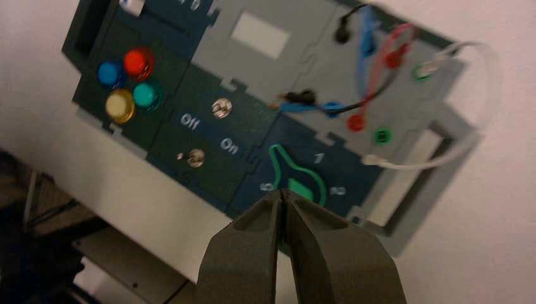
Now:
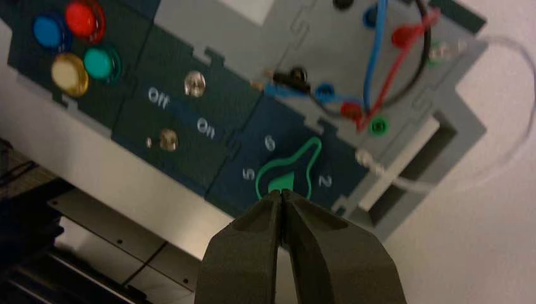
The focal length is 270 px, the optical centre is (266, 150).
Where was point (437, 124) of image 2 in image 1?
[439, 136]
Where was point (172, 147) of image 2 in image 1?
[199, 165]
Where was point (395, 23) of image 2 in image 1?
[385, 49]
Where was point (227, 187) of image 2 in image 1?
[246, 201]
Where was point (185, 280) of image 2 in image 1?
out of view
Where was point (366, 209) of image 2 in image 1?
[380, 224]
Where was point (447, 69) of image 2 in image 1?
[436, 84]
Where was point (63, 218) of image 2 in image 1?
[84, 259]
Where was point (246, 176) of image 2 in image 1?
[264, 188]
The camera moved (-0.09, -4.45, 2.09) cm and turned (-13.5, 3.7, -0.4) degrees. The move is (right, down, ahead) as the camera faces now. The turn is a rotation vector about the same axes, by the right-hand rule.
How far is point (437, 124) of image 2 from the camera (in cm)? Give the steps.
In image 1: (439, 136)
Lens distortion: small
Without the rotation = (439, 136) rotated by (13.5, -3.7, 0.4) degrees = (422, 73)
Disparity in y = 73 − 124 = -51 px
Pixels from centre = 73 − 150 = -77 px
Depth = (focal length × move down − pixels from centre × move ahead) ÷ disparity = (270 × (-4.45) − (-77) × 2.09) ÷ (-51) = (-1201.5 − (-160.93)) ÷ (-51) = -1040.57 ÷ (-51) = 20.4 cm
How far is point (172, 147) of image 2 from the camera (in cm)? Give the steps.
In image 1: (199, 165)
Lens distortion: small
Without the rotation = (199, 165) rotated by (13.5, -3.7, 0.4) degrees = (179, 100)
Disparity in y = 100 − 147 = -47 px
Pixels from centre = 100 − 150 = -50 px
Depth = (focal length × move down − pixels from centre × move ahead) ÷ disparity = (270 × (-4.45) − (-50) × 2.09) ÷ (-47) = (-1201.5 − (-104.5)) ÷ (-47) = -1097 ÷ (-47) = 23.3 cm
